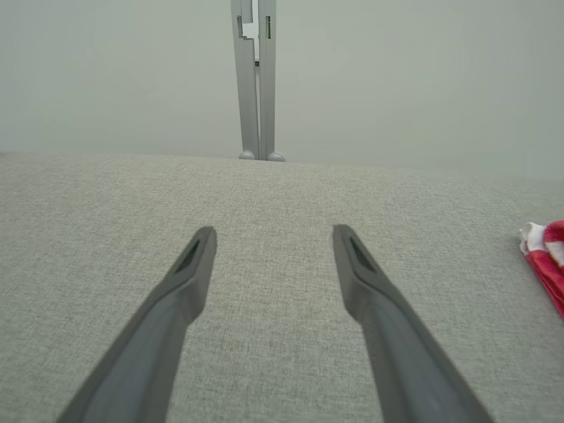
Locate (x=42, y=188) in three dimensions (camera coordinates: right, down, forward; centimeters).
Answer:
(-25.5, -2.5, 28.9)

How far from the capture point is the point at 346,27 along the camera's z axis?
0.505 meters

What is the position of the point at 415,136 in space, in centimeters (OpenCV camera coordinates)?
(26.9, -15.2, 60.2)

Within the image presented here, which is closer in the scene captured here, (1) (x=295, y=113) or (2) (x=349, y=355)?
(2) (x=349, y=355)

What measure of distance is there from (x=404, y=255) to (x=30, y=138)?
3.053 ft

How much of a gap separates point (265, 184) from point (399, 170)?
0.160 metres

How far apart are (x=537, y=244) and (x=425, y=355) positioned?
222mm

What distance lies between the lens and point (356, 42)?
1.694ft

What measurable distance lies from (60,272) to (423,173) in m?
0.363

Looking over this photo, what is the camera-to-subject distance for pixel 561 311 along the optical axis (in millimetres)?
188

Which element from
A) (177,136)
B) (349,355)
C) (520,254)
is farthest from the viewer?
(177,136)

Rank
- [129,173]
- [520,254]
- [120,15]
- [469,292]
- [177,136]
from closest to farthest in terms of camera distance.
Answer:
[469,292], [520,254], [129,173], [120,15], [177,136]

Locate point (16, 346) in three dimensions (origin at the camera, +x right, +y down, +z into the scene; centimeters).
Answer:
(-15.4, 7.9, 15.4)

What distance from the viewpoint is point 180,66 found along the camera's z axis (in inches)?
22.46

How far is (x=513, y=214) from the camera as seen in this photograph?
10.83 inches

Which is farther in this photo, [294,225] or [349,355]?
[294,225]

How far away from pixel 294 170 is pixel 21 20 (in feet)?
2.246

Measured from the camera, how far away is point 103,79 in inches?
23.62

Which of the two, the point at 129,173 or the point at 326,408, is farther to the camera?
the point at 129,173

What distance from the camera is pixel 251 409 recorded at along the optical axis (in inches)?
5.45

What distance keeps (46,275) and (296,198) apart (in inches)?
8.32

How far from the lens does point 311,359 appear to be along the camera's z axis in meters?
0.158

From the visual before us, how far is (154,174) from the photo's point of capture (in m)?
0.322
